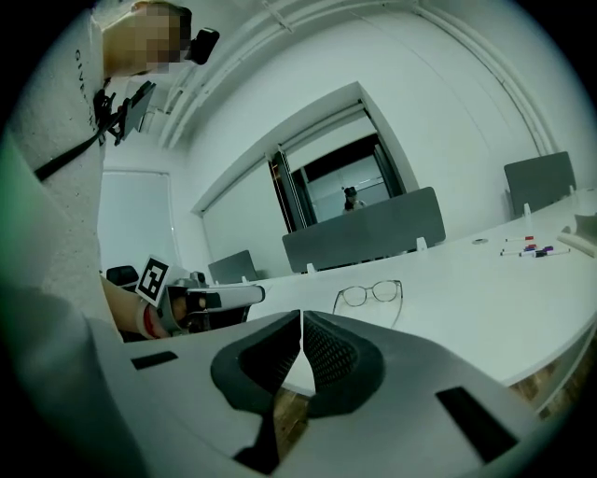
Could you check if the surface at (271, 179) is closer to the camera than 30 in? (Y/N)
N

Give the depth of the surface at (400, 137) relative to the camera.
21.1 in

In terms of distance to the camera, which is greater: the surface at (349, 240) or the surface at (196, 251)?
the surface at (196, 251)

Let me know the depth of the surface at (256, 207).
49.0 in

